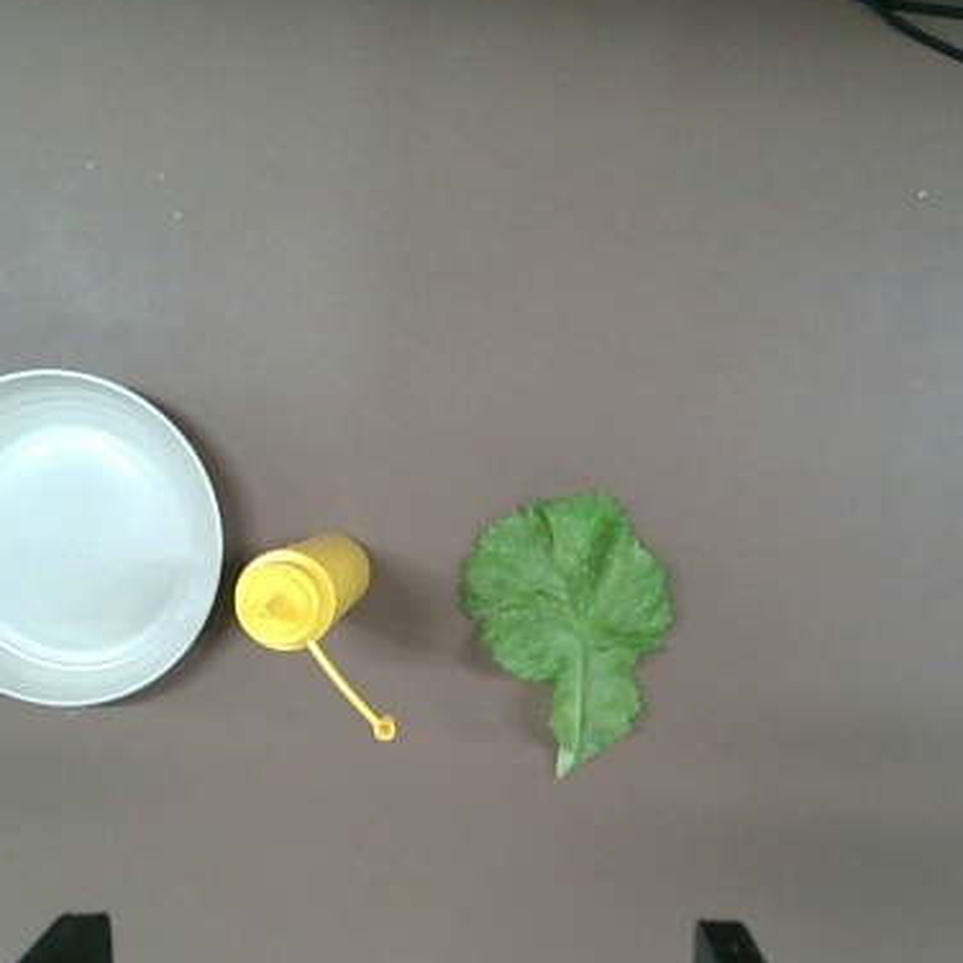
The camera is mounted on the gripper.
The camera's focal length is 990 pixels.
Query: Numbering the items starting from the image's right edge, which gets number 1, the yellow squeeze bottle at (x=298, y=590) or the green lettuce leaf?
Result: the green lettuce leaf
Query: Suppose I rotate this shot 90° counterclockwise to make it portrait. Will the yellow squeeze bottle at (x=298, y=590) sit lower or higher in the frame than the green lettuce leaf?
Result: lower
